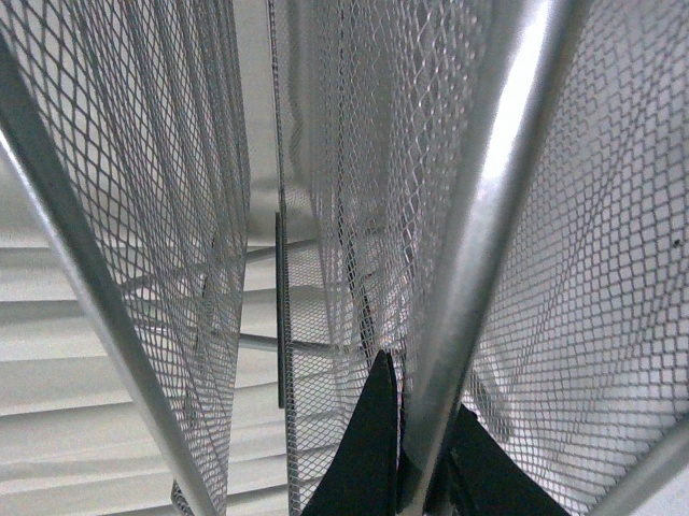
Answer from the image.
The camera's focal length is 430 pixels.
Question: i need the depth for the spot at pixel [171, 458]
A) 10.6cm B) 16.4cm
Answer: A

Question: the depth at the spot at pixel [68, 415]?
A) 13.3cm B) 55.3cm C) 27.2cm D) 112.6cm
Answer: B

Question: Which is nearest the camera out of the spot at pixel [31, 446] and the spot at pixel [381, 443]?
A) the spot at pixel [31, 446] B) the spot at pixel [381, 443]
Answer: B

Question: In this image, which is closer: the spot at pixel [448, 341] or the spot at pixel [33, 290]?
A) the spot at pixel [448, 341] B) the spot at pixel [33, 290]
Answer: A

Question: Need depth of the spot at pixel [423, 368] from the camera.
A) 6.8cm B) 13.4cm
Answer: A

